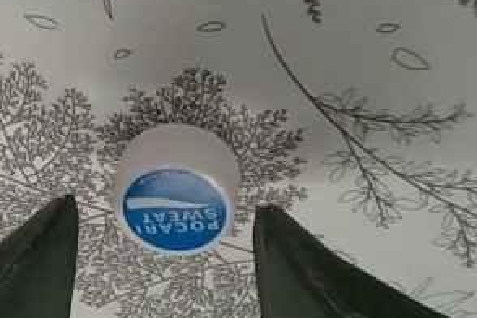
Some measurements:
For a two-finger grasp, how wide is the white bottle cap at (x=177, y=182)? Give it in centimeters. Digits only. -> 2.8
